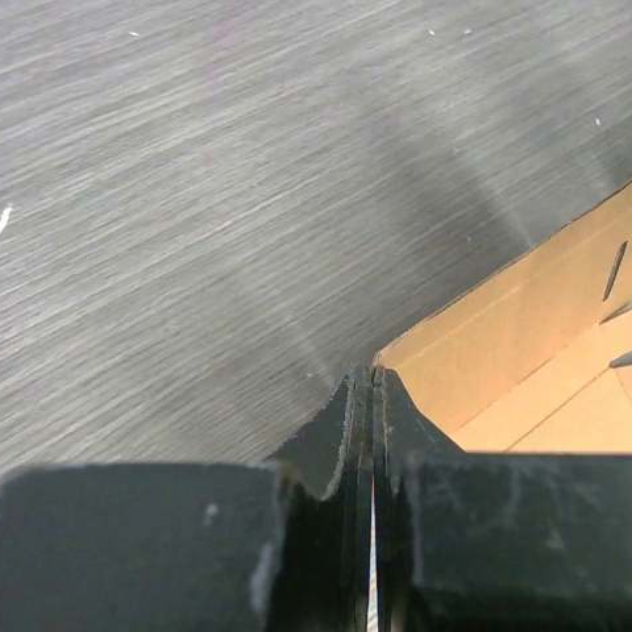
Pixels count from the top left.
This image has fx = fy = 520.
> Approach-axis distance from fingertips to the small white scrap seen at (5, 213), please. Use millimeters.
Roughly 95 mm.
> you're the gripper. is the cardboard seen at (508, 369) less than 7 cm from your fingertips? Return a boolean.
False
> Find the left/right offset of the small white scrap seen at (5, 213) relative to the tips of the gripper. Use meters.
Left by 0.158 m.
